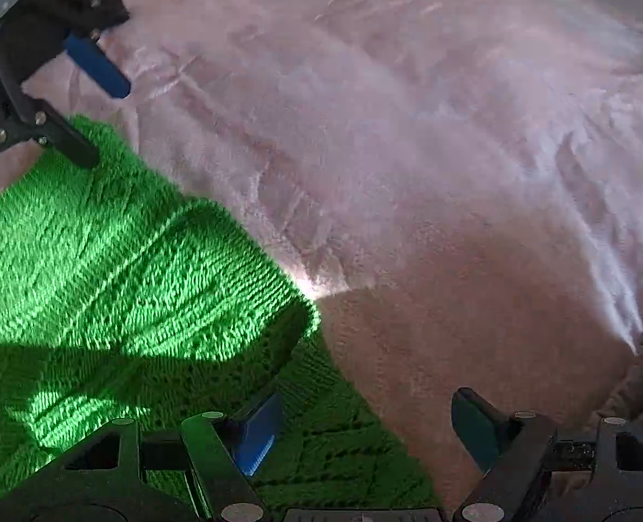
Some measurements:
- Depth check: which is nearer the camera, pixel (412, 16) or pixel (396, 444)?
- pixel (396, 444)
- distance from camera to pixel (328, 470)?
- 0.149 metres
- Quick one: depth of pixel (212, 151)?
- 0.239 metres
- Is pixel (309, 165) more distant from the camera than 0.4 metres? Answer yes or no.
- no
- Tell me the distance between the camera and pixel (440, 79).
- 0.296 metres
- please estimate depth for pixel (522, 408)
- 0.179 metres
